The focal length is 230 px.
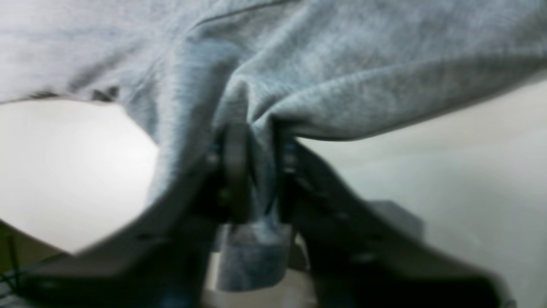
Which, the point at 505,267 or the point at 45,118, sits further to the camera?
the point at 45,118

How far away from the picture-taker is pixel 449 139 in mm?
95

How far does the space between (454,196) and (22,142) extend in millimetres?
308

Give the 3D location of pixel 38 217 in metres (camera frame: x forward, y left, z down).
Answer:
(0.196, 0.201, 0.054)

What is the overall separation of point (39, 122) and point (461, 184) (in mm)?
284

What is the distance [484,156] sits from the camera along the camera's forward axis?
0.092 meters

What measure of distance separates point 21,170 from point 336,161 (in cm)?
26.5

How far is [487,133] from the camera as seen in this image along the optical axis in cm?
9.1

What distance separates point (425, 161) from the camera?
9.8 cm

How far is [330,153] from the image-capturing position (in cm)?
10.7

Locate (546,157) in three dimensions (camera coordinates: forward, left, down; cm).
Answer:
(8.5, -10.1, 0.1)

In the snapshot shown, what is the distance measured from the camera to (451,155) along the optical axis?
95 mm

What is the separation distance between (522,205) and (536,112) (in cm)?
3.5

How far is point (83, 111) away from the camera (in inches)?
6.65

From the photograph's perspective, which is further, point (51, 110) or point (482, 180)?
point (51, 110)

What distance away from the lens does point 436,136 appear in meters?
0.096

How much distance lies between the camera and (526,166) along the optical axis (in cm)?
8.7

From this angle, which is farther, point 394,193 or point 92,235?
point 92,235

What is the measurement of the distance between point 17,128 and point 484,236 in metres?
0.329

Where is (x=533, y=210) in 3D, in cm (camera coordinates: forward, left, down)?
(8.7, -9.9, 2.1)

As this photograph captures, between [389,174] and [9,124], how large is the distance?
0.303m
